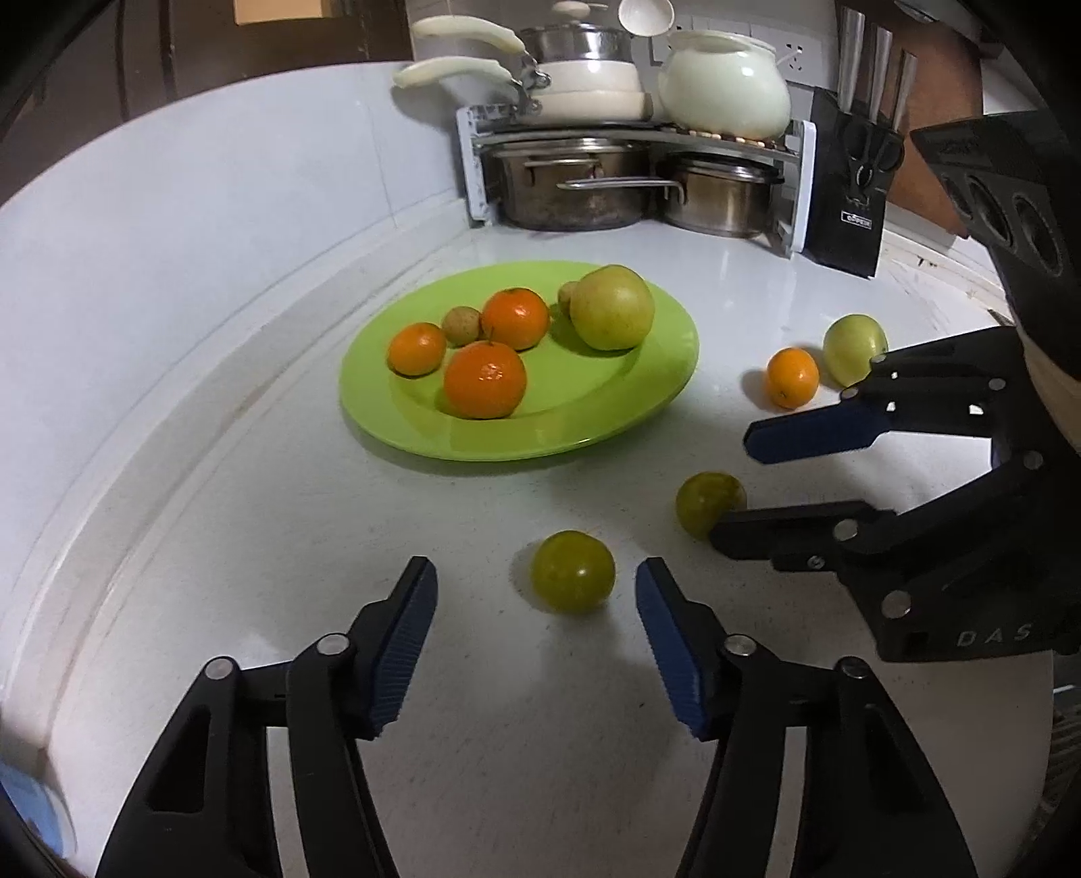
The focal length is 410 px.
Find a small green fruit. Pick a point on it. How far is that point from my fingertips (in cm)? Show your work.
Where the fingertips would meet: at (534, 565), depth ≈ 13.1 cm
Small green fruit: at (573, 571), depth ≈ 12.9 cm
Forward = object depth − fingertip depth = 12.9 − 13.1 = -0.2 cm
Right of the fingertips ≈ 1.2 cm
Down from the fingertips ≈ 0.2 cm
Straight-line distance = √(forward² + right² + down²) = √((-0.2)² + 1.2² + 0.2²) = 1.2 cm
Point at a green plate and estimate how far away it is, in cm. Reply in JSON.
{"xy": [648, 404], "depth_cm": 18.8}
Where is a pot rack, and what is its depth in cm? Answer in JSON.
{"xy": [631, 136], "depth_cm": 33.2}
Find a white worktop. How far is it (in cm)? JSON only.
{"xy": [202, 512], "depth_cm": 19.0}
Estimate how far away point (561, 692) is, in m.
0.123
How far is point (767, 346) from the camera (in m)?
0.248
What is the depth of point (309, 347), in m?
0.305
